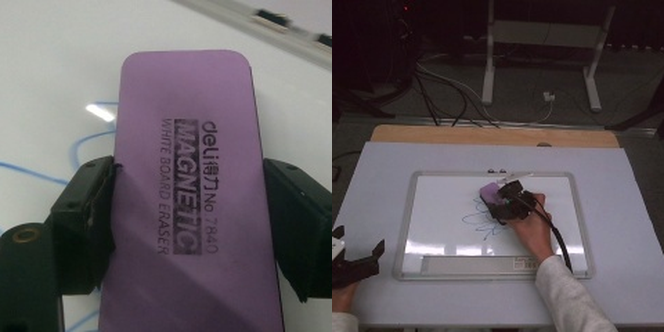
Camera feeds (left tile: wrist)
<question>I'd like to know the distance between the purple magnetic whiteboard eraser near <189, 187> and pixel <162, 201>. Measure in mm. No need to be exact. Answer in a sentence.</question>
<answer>That's roughly 9 mm.</answer>
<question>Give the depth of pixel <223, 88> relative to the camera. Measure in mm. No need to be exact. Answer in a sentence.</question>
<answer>That's 96 mm.</answer>
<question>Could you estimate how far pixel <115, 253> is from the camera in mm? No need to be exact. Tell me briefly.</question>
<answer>About 80 mm from the camera.</answer>
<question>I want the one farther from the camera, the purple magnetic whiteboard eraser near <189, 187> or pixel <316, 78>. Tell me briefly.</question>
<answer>pixel <316, 78></answer>
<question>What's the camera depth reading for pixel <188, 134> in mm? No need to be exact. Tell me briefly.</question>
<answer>Maybe 91 mm.</answer>
